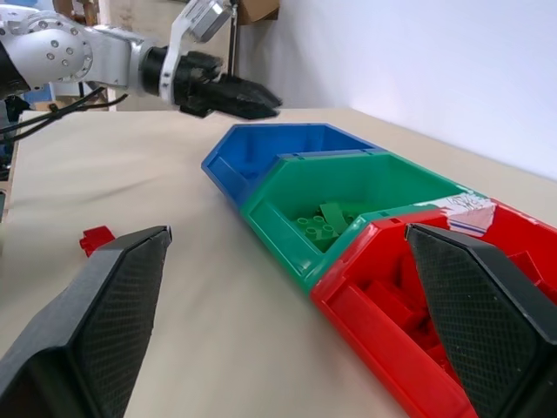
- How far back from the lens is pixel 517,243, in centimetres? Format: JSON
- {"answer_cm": 26.4}
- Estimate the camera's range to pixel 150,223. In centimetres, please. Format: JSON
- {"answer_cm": 33.1}
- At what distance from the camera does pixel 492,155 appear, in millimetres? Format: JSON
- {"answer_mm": 687}
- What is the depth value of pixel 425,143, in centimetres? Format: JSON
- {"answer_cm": 72.9}
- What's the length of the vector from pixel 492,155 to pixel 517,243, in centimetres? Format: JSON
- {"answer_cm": 51.0}
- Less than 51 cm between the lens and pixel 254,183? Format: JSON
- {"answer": true}
